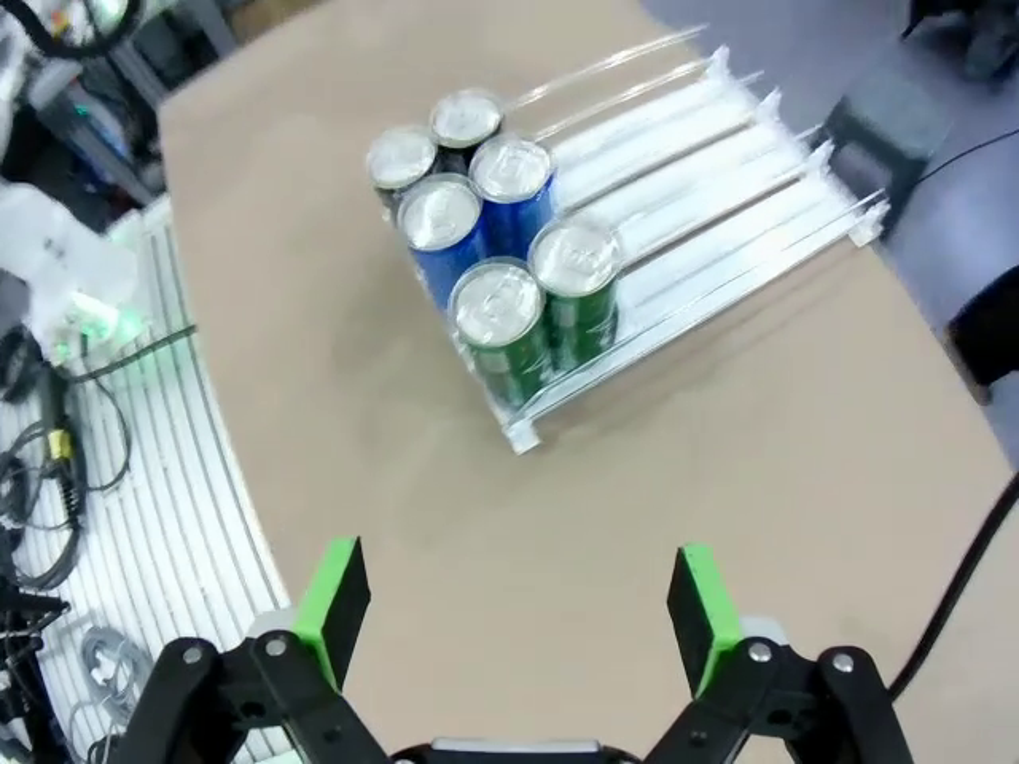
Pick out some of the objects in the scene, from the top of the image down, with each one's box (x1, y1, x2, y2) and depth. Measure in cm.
- dark gray stool: [822, 72, 949, 236], 100.4 cm
- black can: [430, 89, 503, 175], 37.8 cm
- black can: [366, 126, 438, 223], 37.6 cm
- blue can: [470, 134, 554, 259], 33.8 cm
- blue can: [396, 173, 487, 310], 33.6 cm
- green can: [529, 218, 623, 371], 31.8 cm
- green can: [449, 258, 554, 409], 31.5 cm

